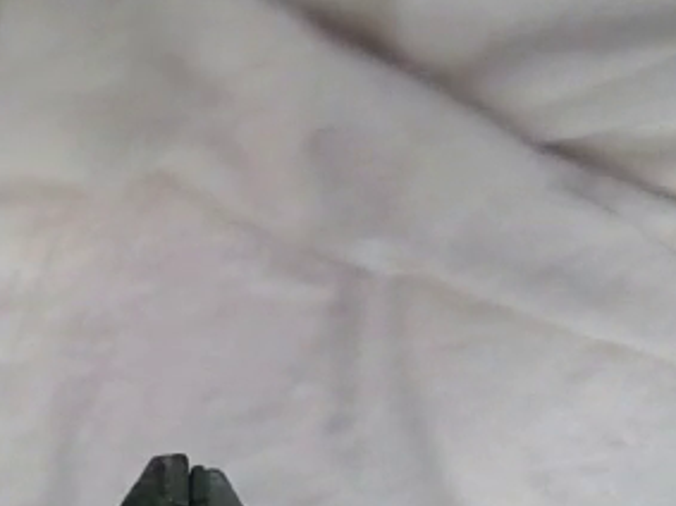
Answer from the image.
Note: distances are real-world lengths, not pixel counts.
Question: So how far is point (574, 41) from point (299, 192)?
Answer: about 6.4 cm

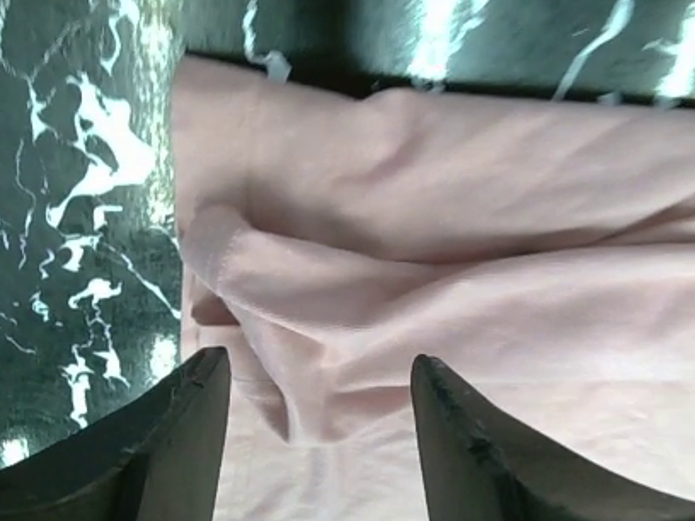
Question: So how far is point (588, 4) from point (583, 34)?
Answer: about 0.9 cm

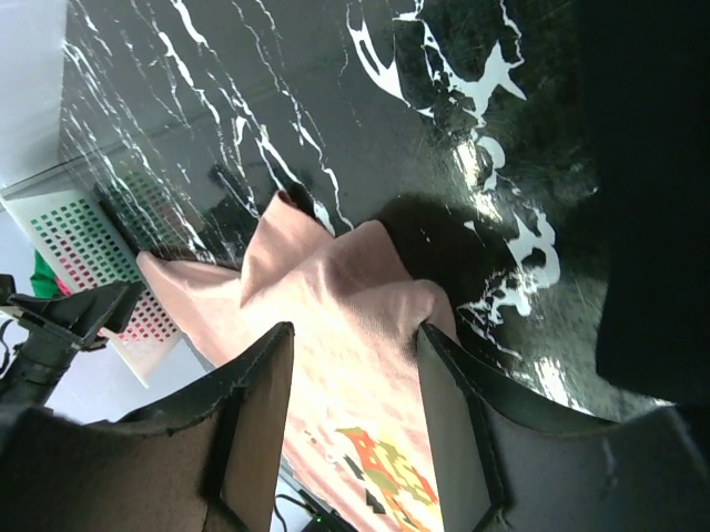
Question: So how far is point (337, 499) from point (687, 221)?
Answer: about 61.4 cm

